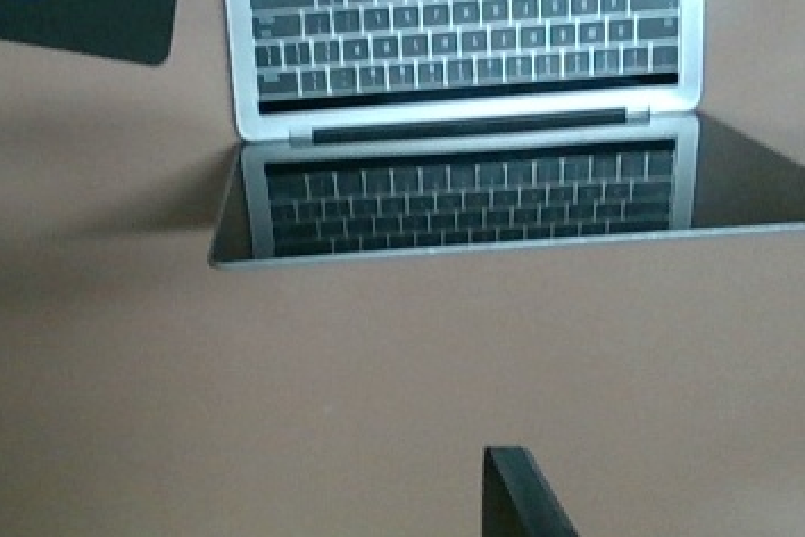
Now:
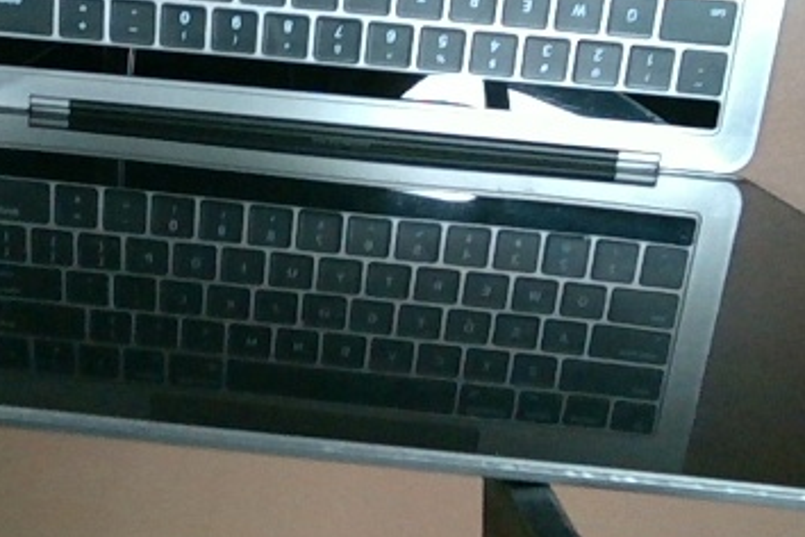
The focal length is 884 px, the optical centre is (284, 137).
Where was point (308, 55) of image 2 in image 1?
[444, 83]
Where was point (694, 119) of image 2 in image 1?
[665, 83]
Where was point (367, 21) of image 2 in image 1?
[475, 59]
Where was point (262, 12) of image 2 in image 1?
[416, 63]
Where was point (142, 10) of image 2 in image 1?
[348, 72]
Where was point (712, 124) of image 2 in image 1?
[675, 83]
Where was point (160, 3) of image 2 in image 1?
[358, 67]
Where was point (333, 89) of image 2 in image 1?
[460, 100]
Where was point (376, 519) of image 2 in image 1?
[518, 351]
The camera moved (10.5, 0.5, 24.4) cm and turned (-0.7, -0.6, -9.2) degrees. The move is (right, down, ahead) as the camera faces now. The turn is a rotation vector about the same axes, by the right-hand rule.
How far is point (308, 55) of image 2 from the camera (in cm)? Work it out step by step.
In image 1: (444, 83)
Lens distortion: small
Without the rotation = (444, 83) rotated by (0.7, 0.6, 9.2) degrees = (461, 99)
Disparity in x = 461 - 308 = 153 px
Pixels from centre = 461 - 284 = 177 px
Depth = (focal length * move right - pixels from centre * move ahead) / disparity = (884 * 10.5 - 177 * 24.4) / 153 = (9282 - 4318.8) / 153 = 4963.2 / 153 = 32.4 cm
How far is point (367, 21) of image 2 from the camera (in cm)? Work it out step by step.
In image 1: (475, 59)
Lens distortion: small
Without the rotation = (475, 59) rotated by (0.7, 0.6, 9.2) degrees = (496, 80)
Disparity in x = 496 - 367 = 129 px
Pixels from centre = 496 - 284 = 212 px
Depth = (focal length * move right - pixels from centre * move ahead) / disparity = (884 * 10.5 - 212 * 24.4) / 129 = (9282 - 5172.8) / 129 = 4109.2 / 129 = 31.9 cm
